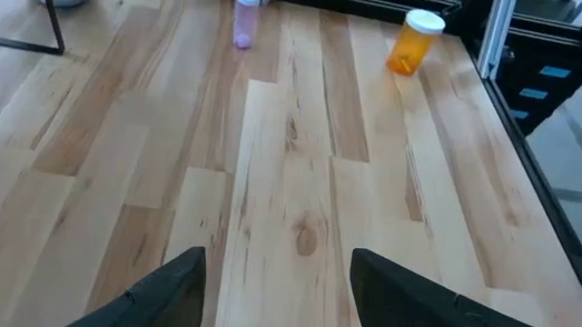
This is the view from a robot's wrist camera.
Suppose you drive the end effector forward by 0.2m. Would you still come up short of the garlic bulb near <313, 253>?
Garlic bulb not found
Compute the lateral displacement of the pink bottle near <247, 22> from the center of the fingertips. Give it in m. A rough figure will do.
0.02m to the left
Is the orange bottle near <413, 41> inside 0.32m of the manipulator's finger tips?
No
